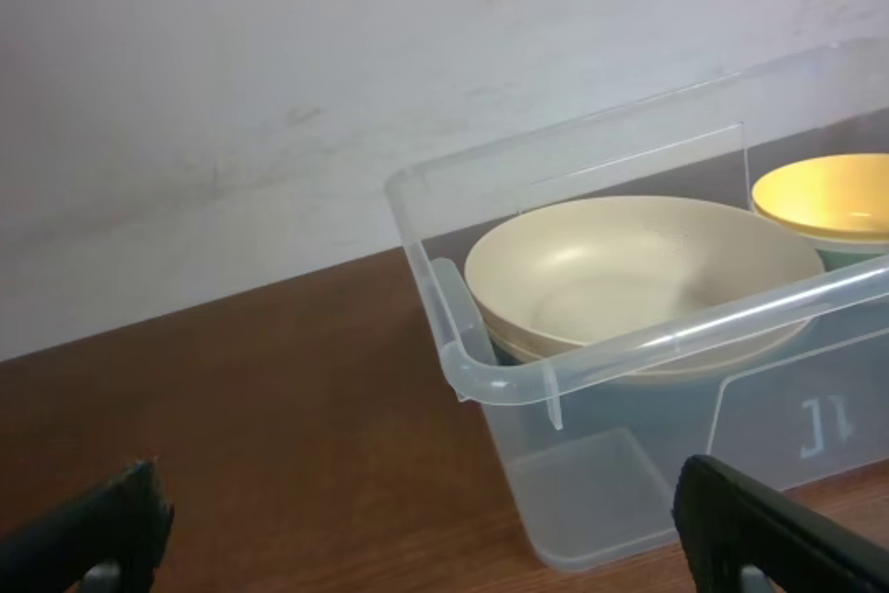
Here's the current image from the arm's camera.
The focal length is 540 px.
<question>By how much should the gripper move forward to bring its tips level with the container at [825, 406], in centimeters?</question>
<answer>Around 11.0 cm forward.</answer>
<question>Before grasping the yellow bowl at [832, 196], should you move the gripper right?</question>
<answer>Yes.</answer>
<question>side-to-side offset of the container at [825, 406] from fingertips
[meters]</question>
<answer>Roughly 0.169 m right for the container at [825, 406].</answer>
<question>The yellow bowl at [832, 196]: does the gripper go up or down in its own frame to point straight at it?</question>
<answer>The gripper should go down.</answer>
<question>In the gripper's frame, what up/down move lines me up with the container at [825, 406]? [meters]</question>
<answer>Move the gripper 0.067 m down.</answer>
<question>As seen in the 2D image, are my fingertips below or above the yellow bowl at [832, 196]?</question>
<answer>The fingertips appear below the yellow bowl at [832, 196] in the 2D image.</answer>
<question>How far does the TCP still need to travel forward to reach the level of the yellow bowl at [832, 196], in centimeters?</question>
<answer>Looks like 31.3 cm.</answer>
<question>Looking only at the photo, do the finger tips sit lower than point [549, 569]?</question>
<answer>No.</answer>
